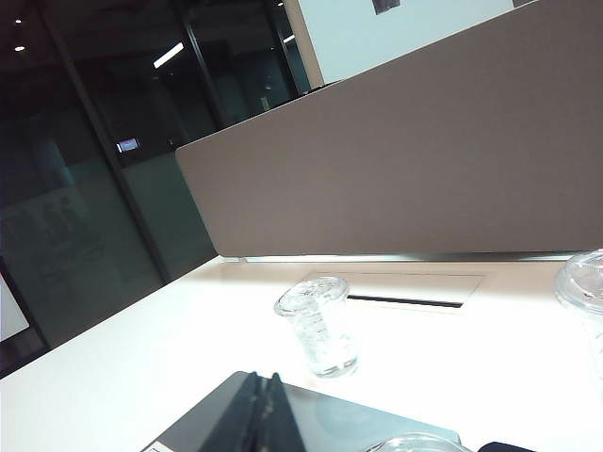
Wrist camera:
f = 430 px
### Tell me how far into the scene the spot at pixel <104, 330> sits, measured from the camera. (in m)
1.028 metres

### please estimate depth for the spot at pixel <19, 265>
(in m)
2.981 metres

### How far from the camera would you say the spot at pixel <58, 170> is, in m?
3.170 metres

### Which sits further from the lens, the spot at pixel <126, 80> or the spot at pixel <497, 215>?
the spot at pixel <126, 80>

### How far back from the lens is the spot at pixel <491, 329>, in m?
0.517 metres

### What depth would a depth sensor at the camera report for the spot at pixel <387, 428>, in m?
0.396 metres

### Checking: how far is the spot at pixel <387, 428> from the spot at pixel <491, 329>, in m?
0.200 metres

